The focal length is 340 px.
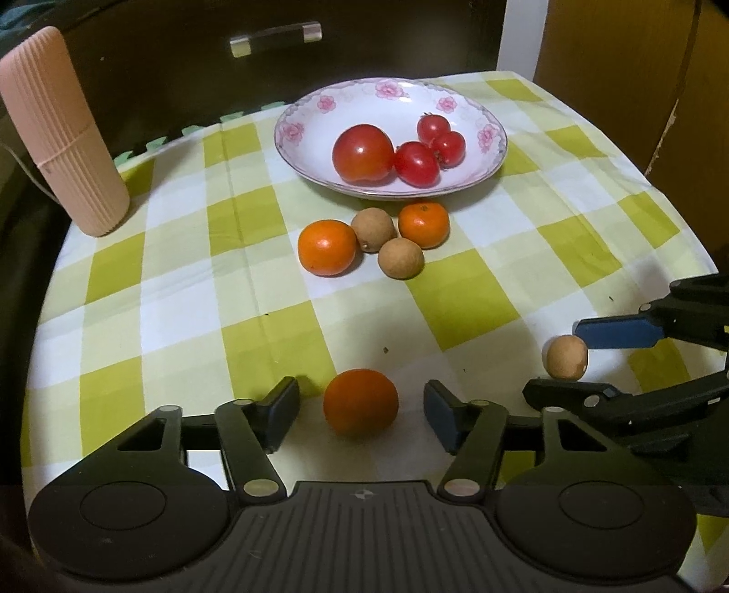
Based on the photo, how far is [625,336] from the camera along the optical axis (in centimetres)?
13.3

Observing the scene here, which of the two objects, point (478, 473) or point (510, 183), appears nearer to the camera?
point (478, 473)

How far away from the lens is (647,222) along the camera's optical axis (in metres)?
0.22

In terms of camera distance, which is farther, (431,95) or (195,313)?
(431,95)

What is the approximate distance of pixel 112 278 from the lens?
198mm

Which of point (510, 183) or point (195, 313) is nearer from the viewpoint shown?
point (195, 313)

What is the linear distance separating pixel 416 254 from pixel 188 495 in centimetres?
16.3

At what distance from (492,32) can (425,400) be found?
0.42m

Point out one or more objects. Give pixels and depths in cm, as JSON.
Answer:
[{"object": "mandarin", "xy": [360, 400], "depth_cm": 13.3}, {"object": "floral plate", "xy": [494, 136], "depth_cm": 22.7}]

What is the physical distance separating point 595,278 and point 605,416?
136mm

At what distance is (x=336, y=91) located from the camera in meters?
0.27

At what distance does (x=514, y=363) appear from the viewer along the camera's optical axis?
0.17m

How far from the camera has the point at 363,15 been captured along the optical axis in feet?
0.82

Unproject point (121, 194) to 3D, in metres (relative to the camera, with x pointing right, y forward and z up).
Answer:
(-0.200, 0.219, 0.094)

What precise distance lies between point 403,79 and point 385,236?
19.5cm

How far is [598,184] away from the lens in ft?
0.79

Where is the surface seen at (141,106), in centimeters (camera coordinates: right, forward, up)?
(-23.0, 25.2, 21.0)

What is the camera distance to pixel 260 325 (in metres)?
0.18
